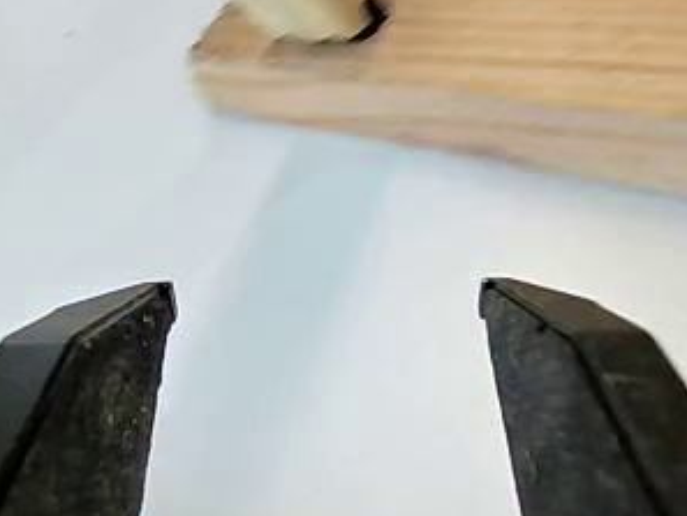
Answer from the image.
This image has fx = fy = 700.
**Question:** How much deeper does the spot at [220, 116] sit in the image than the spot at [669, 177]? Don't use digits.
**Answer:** three inches

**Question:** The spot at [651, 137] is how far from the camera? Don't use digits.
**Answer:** seven inches

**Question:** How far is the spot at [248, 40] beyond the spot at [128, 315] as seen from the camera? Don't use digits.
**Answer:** six inches

